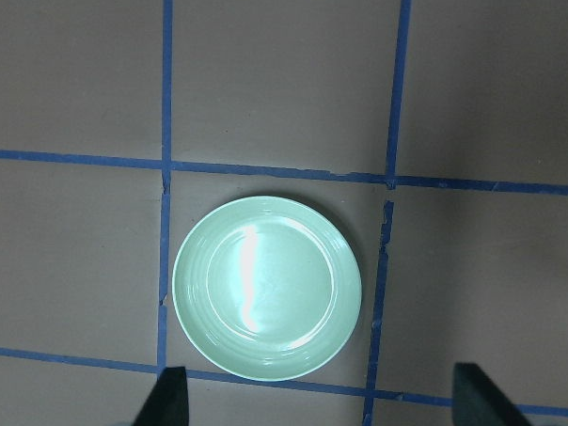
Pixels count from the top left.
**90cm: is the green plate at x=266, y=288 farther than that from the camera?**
no

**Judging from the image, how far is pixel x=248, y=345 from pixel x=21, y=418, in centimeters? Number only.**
31.4

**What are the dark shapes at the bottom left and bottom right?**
The gripper's fingertips

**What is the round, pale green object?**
A plate

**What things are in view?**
A pale green plate on a grey surface marked with blue lines, and two dark gripper tips at the bottom edge.

